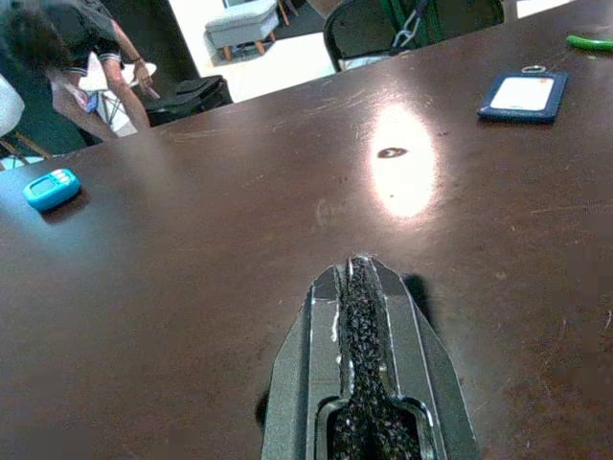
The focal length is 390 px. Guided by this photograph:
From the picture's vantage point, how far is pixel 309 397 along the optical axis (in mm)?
66

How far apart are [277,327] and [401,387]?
190mm

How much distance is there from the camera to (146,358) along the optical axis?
0.26 metres

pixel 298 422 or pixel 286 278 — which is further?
pixel 286 278

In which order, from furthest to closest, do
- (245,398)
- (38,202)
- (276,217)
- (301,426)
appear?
(38,202)
(276,217)
(245,398)
(301,426)

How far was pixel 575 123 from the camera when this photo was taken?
1.093 ft

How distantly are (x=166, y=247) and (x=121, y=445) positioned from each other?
0.556 feet

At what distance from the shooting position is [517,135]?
1.118 ft

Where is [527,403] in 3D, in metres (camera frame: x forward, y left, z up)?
(0.175, -0.099, -0.078)

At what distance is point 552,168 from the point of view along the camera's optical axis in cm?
29.6

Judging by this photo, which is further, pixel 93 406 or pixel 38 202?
pixel 38 202

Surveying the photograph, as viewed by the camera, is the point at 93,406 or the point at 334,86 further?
the point at 334,86

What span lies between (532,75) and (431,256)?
0.28 meters

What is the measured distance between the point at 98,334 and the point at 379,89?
410mm

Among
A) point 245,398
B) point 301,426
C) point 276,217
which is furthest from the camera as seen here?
point 276,217

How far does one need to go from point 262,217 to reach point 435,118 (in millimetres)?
209

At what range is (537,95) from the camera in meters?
0.37

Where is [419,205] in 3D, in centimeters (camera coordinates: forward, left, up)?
(30.2, -8.6, 2.0)

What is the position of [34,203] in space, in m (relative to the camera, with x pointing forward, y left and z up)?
(0.462, 0.328, 0.033)

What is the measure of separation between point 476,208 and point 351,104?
9.73 inches

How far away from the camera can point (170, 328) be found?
271 mm

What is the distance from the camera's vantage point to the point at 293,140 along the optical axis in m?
0.44

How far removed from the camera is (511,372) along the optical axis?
0.616 feet
